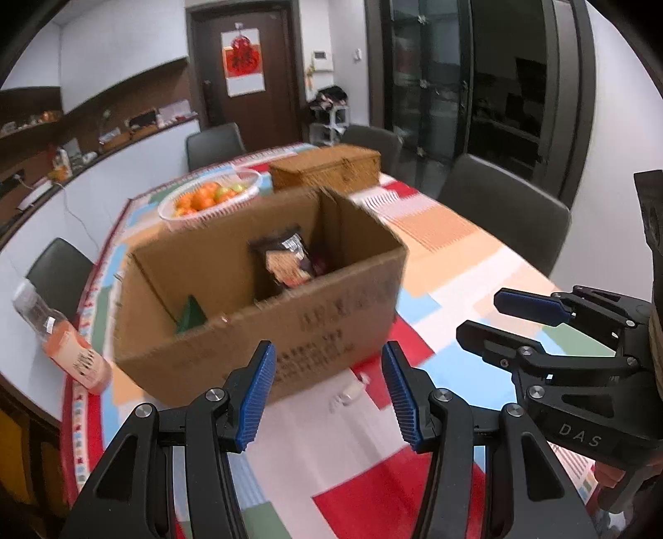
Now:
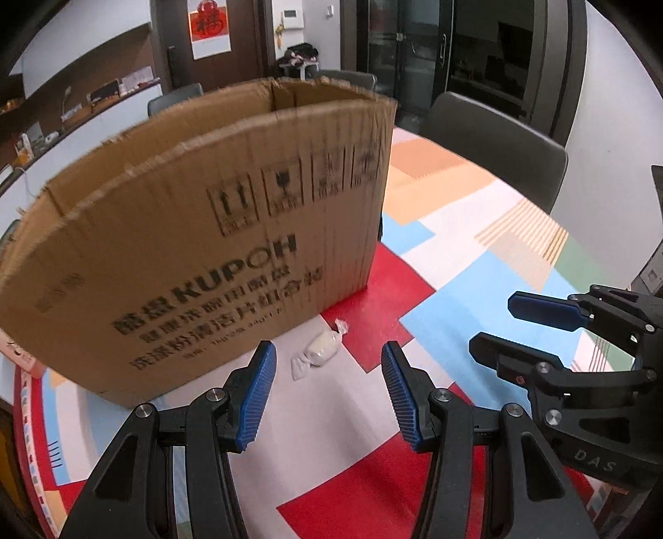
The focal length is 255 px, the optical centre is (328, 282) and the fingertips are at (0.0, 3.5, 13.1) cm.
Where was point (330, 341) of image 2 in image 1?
[357, 388]
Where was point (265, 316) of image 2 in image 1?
[315, 370]
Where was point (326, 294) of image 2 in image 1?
[356, 357]
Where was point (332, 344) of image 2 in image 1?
[358, 390]
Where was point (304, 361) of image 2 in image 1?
[338, 400]
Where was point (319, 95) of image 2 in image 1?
[359, 217]
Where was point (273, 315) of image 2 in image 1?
[320, 369]
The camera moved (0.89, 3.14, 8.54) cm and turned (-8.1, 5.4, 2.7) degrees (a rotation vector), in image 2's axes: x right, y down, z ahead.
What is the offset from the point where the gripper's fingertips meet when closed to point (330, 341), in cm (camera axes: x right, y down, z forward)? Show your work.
Match in image 1: (357, 388)
Lens distortion: small
Without the rotation = (357, 388) rotated by (8.1, -5.4, -2.7) degrees = (336, 346)
Disparity in x = 336 − 330 = 6 px, too small to triangulate
Depth ≈ 17.7 cm
Right of the camera = (x − centre x) × depth / focal length = (330 − 328) × 17.7 / 255 = 0.1 cm
Down from the camera = (y − centre y) × depth / focal length = (341 − 282) × 17.7 / 255 = 4.1 cm
From the fingertips = (right, down, depth) − fingertips = (0.1, 4.1, 17.7) − (0.0, 3.5, 13.1) = (0.1, 0.6, 4.6) cm
Would the fingertips close on that exact spot? no
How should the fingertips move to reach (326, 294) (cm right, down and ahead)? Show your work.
Match in image 1: (356, 357)
Lens distortion: too large to triangulate
Depth ≈ 18.1 cm
Right of the camera = (x − centre x) × depth / focal length = (326 − 328) × 18.1 / 255 = -0.1 cm
Down from the camera = (y − centre y) × depth / focal length = (294 − 282) × 18.1 / 255 = 0.9 cm
From the fingertips = (right, down, depth) − fingertips = (-0.1, 0.9, 18.1) − (0.0, 3.5, 13.1) = (-0.1, -2.6, 5.0) cm
Would the fingertips close on that exact spot? no
